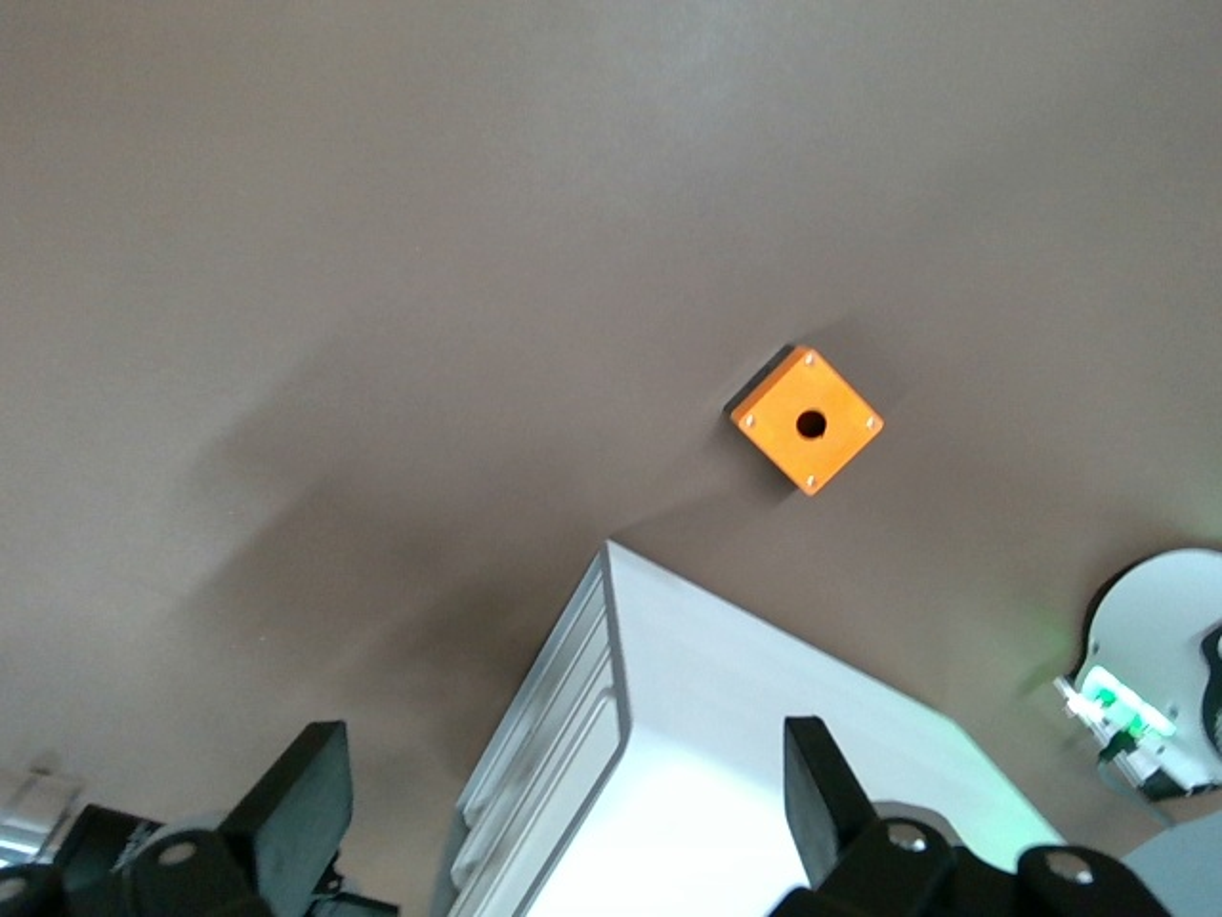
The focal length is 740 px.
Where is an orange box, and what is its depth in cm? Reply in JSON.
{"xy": [799, 411], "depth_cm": 51.3}
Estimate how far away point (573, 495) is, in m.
0.589
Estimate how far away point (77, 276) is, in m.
0.538
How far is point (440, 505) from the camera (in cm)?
58.9
